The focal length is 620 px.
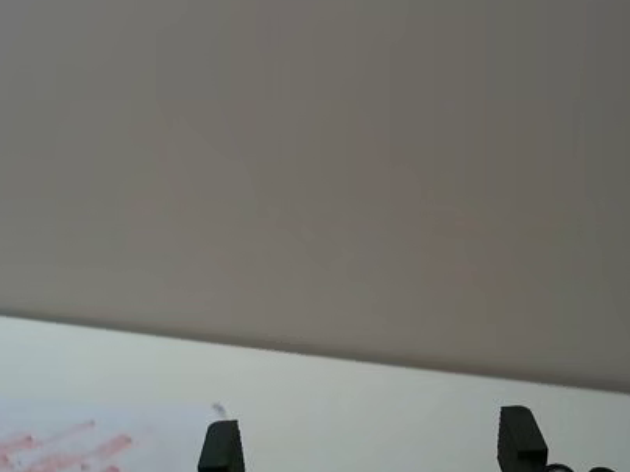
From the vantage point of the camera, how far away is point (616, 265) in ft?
1.248

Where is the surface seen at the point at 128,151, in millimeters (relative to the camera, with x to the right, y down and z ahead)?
(-131, -59, 448)

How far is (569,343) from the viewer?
416 millimetres

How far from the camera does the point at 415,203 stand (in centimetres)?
40.2

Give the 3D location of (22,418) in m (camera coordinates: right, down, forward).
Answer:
(-0.199, 0.125, 0.423)

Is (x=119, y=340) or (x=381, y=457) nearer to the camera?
(x=381, y=457)

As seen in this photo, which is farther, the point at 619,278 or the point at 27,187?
the point at 27,187

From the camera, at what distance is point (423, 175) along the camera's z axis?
0.392 meters

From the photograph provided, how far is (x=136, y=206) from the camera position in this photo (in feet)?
1.538

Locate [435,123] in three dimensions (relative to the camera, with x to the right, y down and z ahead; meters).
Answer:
(0.074, -0.068, 0.375)

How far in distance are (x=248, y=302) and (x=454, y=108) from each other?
21.7 cm

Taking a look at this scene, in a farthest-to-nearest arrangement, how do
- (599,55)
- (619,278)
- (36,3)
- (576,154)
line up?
(36,3) → (619,278) → (576,154) → (599,55)

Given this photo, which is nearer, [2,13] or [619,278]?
[619,278]

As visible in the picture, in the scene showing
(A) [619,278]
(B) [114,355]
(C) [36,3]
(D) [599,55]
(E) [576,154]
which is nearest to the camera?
(D) [599,55]

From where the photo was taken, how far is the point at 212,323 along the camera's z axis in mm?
499

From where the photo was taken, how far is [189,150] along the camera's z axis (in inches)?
17.05

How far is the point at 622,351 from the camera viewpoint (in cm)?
40.6

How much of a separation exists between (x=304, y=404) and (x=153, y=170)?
0.649ft

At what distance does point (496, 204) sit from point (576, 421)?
6.07 inches

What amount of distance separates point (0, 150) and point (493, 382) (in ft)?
1.328

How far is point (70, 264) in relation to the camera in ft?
1.679

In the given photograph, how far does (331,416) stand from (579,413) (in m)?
0.167

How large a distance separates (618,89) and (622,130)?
24 millimetres
